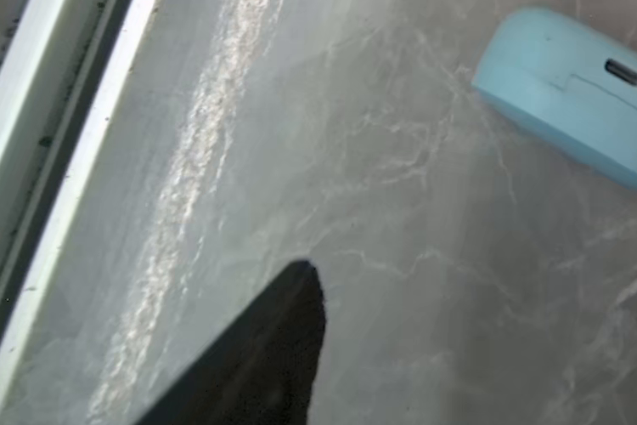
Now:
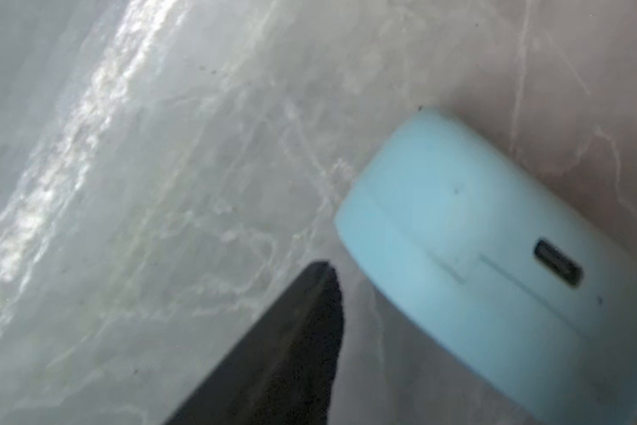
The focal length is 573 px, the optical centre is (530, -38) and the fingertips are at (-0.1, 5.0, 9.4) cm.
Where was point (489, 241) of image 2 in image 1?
[575, 65]
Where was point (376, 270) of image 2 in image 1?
[508, 96]
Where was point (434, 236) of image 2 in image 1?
[540, 67]
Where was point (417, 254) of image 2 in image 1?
[531, 79]
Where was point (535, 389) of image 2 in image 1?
[621, 149]
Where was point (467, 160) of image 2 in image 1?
[551, 21]
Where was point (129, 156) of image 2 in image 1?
[321, 85]
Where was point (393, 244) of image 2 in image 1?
[515, 77]
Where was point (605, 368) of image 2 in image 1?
out of view
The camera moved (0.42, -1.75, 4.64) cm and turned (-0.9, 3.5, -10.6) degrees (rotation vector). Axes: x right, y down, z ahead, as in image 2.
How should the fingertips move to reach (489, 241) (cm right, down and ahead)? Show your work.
Match in image 1: (575, 65)
Lens distortion: small
Corrected for the turn = (575, 65) rotated by (0.9, -3.5, 10.6) degrees = (521, 59)
Shift in y = 59 - 241 = -182 px
Pixels from centre = 59 - (-38) = 97 px
Depth = (focal length * move down - pixels from centre * move ahead) / shift = (573 * (-1.75) - 97 * 4.64) / (-182) = (-1002.75 - 450.08) / (-182) = -1452.83 / (-182) = 8.0 cm
Right of the camera ≈ -0.6 cm
Down from the camera ≈ 3.6 cm
Offset = (right, down, depth) - fingertips = (-0.6, 3.6, 8.0) - (-0.1, 5.0, 9.4) = (-0.5, -1.4, -1.4) cm
If I closed now, would that point be between the fingertips? no
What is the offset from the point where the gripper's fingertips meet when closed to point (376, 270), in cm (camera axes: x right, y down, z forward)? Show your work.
Match in image 1: (508, 96)
Lens distortion: small
Corrected for the turn = (508, 96) rotated by (0.9, -3.5, 10.6) degrees = (450, 78)
Shift in y = 78 - 270 = -192 px
Pixels from centre = 78 - (-38) = 116 px
Depth = (focal length * move down - pixels from centre * move ahead) / shift = (573 * (-1.75) - 116 * 4.64) / (-192) = (-1002.75 - 538.24) / (-192) = -1540.99 / (-192) = 8.0 cm
Right of the camera ≈ -2.2 cm
Down from the camera ≈ 4.0 cm
Offset = (right, down, depth) - fingertips = (-2.2, 4.0, 8.0) - (-0.1, 5.0, 9.4) = (-2.1, -1.0, -1.4) cm
If I closed now, would that point be between the fingertips? maybe
